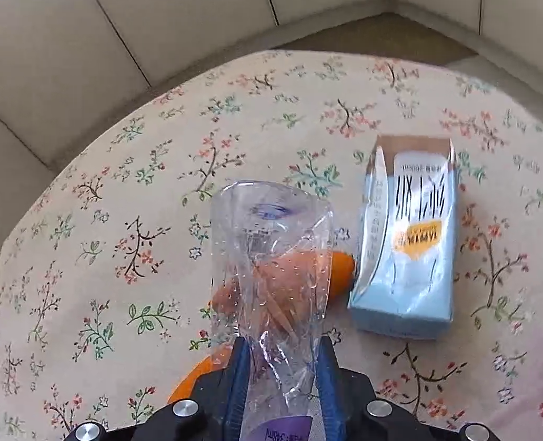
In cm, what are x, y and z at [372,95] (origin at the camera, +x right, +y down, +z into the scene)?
(9.1, -11.8, 27.5)

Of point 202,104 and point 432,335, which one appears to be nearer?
point 432,335

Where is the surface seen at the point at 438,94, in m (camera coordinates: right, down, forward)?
(0.150, -0.123, 0.257)

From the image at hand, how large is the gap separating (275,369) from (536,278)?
16.8 cm

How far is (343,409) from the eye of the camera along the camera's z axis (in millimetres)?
73

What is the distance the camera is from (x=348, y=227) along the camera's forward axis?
0.667 feet

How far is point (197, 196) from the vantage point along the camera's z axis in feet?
0.814

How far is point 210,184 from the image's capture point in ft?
0.823

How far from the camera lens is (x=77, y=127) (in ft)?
2.615

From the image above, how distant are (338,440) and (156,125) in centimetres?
33.1

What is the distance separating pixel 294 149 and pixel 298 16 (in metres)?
0.819

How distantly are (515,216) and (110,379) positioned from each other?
301 mm

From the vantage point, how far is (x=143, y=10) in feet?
2.140

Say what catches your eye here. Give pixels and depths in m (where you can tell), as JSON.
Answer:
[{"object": "crushed clear plastic bottle", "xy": [272, 293]}, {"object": "light blue milk carton", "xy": [406, 240], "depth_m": 0.158}]

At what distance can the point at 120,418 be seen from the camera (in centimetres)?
17.0

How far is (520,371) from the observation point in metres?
0.122

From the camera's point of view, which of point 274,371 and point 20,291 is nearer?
point 274,371

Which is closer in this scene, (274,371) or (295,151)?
(274,371)
